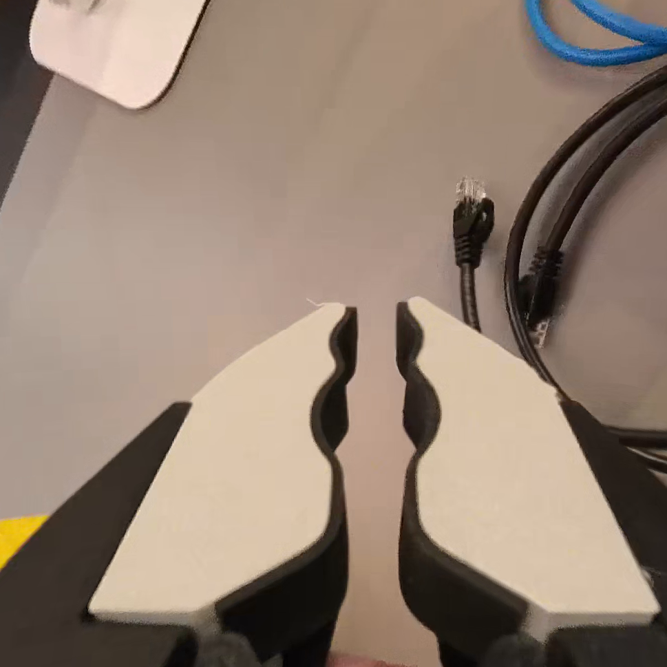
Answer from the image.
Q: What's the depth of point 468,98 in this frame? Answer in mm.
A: Somewhere near 250 millimeters.
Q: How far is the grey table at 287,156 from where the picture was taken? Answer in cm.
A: 30.2 centimeters from the camera.
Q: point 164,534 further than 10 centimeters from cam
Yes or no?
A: No.
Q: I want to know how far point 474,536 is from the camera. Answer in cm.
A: Roughly 6.9 centimeters.
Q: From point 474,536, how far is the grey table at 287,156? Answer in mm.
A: approx 265 millimeters
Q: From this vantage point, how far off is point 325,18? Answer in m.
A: Estimated at 0.300 meters.
